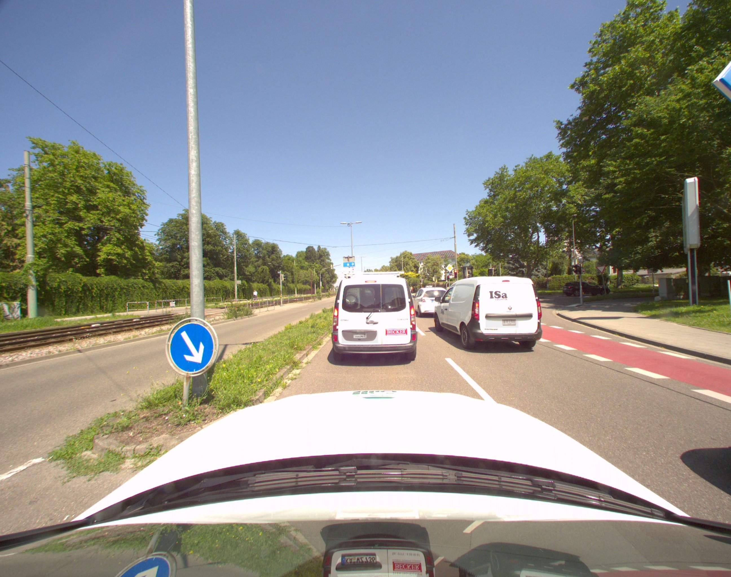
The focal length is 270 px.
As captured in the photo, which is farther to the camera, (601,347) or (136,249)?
(136,249)

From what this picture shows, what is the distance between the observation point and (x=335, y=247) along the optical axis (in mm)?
30363

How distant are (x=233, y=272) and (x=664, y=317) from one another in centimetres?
4837

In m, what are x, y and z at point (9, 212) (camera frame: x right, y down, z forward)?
(-35.74, -7.31, 27.07)

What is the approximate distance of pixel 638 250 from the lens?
54.5ft

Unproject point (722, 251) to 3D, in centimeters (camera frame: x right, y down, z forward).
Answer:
(2246, -221, 1744)

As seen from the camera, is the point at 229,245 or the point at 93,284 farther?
the point at 229,245

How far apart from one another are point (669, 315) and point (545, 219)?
28.4 meters

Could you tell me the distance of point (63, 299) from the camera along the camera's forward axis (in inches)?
752

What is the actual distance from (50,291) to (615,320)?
31770 mm

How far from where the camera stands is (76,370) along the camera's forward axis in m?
5.79

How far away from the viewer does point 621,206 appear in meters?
16.9

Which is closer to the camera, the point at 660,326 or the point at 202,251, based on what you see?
the point at 660,326

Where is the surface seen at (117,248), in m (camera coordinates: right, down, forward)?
(-21.68, -3.21, 23.40)

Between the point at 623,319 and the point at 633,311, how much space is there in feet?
12.3

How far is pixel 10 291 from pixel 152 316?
6.88 metres

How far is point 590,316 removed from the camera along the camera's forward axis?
12051mm

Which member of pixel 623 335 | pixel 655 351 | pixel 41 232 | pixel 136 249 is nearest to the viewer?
pixel 655 351

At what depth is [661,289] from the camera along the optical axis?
713 inches

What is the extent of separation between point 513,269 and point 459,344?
59.0 metres

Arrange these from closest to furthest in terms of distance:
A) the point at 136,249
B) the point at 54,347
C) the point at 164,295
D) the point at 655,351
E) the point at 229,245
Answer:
1. the point at 655,351
2. the point at 54,347
3. the point at 136,249
4. the point at 164,295
5. the point at 229,245

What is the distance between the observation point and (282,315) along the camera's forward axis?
1747 centimetres

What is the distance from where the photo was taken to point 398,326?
5.37 meters
